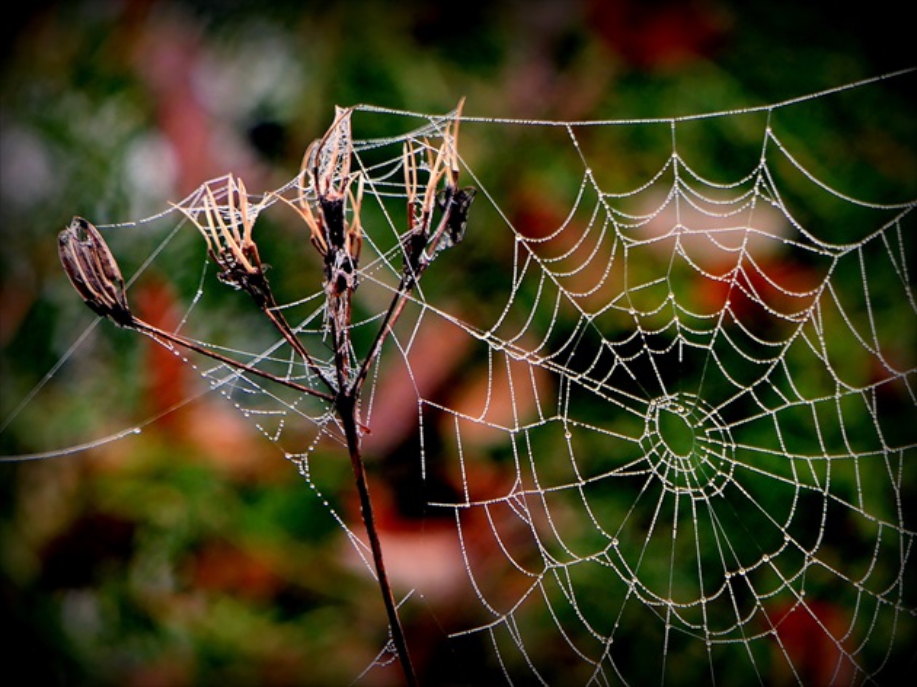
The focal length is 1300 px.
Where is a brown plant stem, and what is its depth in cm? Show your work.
Position in the image: (221, 358)
Opposite edges: (125, 325), (334, 400)
Size in the image = √((334 − 125)² + (400 − 325)²) = 222 px
Physical size ≈ 3.8 cm
Distance = focal length × physical size / size in the image = 1300 × 3.8 / 222 = 22.3 cm
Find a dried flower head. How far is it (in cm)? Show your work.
Position in the image: (332, 203)
Opposite edges: (336, 108), (338, 294)
Size in the image = √((338 − 336)² + (294 − 108)²) = 186 px
Physical size ≈ 3.2 cm
Distance = focal length × physical size / size in the image = 1300 × 3.2 / 186 = 22.4 cm
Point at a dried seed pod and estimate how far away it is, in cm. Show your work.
Position in the image: (93, 271)
Opposite edges: (69, 224), (124, 325)
Size in the image = √((124 − 69)² + (325 − 224)²) = 115 px
Physical size ≈ 2.0 cm
Distance = focal length × physical size / size in the image = 1300 × 2.0 / 115 = 22.6 cm
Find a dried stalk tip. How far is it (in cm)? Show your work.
Position in the image: (232, 239)
Opposite edges: (208, 184), (261, 307)
Size in the image = √((261 − 208)² + (307 − 184)²) = 134 px
Physical size ≈ 2.3 cm
Distance = focal length × physical size / size in the image = 1300 × 2.3 / 134 = 22.3 cm
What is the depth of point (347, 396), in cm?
22.1
